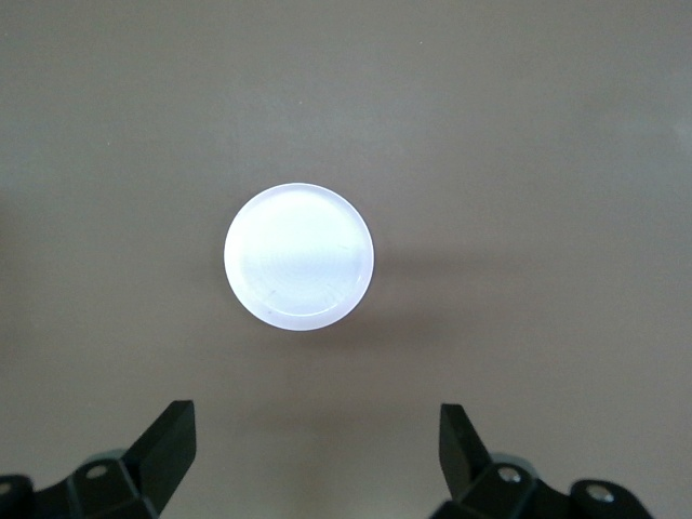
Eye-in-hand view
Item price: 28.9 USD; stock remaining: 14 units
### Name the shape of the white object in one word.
Round

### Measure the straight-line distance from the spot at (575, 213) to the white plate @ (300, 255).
35.8 centimeters

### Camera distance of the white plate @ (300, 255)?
53.8 centimeters

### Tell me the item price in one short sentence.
The item price is 28.9 USD.

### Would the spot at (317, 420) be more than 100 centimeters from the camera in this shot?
no

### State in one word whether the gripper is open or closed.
Open

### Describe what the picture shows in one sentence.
A bright white disc sits on a plain grey-brown surface, with two black gripper fingers visible at the bottom of the view.

